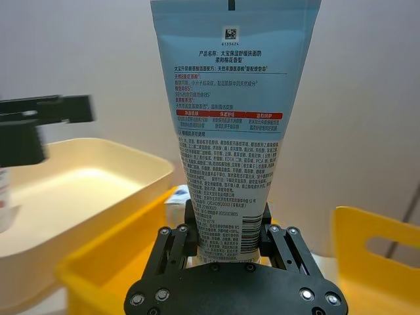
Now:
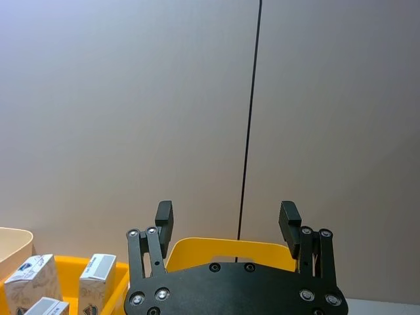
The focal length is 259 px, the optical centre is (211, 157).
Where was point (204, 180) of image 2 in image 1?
[380, 142]
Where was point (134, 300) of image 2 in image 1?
on the gripper
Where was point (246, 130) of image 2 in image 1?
out of view
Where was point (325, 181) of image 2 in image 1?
out of view
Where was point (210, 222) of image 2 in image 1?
[372, 194]
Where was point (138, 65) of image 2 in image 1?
out of view
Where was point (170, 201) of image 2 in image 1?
moved
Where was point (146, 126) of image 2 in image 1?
[320, 64]
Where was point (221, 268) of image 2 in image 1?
on the gripper
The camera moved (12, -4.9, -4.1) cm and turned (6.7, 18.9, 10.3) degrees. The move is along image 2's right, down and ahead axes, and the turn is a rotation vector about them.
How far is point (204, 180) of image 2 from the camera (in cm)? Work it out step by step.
In image 1: (380, 142)
Lens distortion: small
With the camera's turn undone = (380, 142) rotated by (-6.7, -18.9, -10.3) degrees = (275, 154)
Disparity in x = 275 - 204 = 71 px
Pixels from centre = 275 - 211 = 64 px
Depth = (focal length * move right - pixels from centre * move ahead) / disparity = (259 * 12 - 64 * (-4.1)) / 71 = (3108 - (-262.4)) / 71 = 3370.4 / 71 = 47.5 cm
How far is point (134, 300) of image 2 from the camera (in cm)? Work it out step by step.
In image 1: it moves with the camera, so can't triangulate
Depth ~ 10.6 cm
